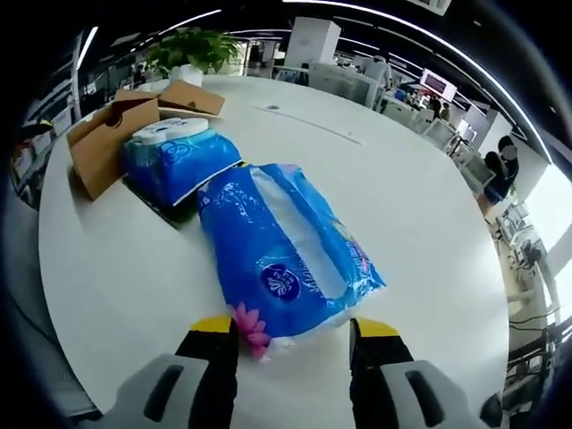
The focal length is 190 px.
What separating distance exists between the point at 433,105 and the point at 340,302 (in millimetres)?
2975

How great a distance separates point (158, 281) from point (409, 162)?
51.7 cm

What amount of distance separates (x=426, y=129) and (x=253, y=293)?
8.352 ft

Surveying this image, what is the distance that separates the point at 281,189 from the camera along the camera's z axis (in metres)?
0.119

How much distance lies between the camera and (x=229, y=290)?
0.093 metres

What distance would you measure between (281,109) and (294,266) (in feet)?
1.550

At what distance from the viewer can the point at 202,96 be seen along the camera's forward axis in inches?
9.47

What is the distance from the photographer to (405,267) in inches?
6.97

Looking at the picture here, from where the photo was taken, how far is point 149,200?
0.536 ft

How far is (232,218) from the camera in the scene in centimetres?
10.4

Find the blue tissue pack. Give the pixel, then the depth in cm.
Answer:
(286,255), 9.1 cm

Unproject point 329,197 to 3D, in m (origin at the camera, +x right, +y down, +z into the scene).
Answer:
(0.041, -0.039, 0.220)

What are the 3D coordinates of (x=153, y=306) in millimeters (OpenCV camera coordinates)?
(-110, 59, 108)

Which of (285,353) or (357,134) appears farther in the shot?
(357,134)

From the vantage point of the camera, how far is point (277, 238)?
0.095m

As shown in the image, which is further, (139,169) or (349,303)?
(139,169)

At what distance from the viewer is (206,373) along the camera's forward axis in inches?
1.94

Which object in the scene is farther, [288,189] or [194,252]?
[194,252]
